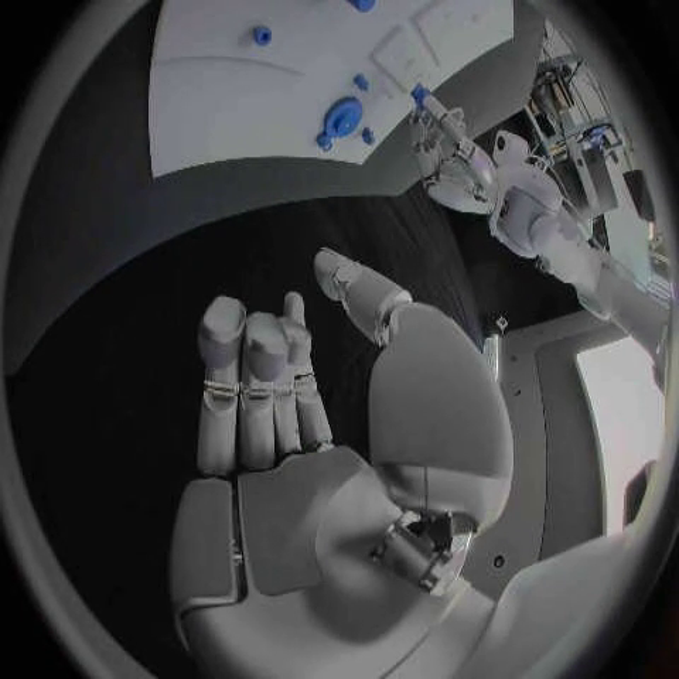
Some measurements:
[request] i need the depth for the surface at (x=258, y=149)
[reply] 0.18 m
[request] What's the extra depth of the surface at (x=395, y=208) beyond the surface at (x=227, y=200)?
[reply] 1.03 m
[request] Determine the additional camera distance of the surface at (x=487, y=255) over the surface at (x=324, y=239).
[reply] 1.65 m
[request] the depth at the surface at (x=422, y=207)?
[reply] 1.63 m
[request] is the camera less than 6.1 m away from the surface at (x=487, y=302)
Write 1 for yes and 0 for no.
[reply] 1
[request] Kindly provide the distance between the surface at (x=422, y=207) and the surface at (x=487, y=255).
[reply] 1.89 m
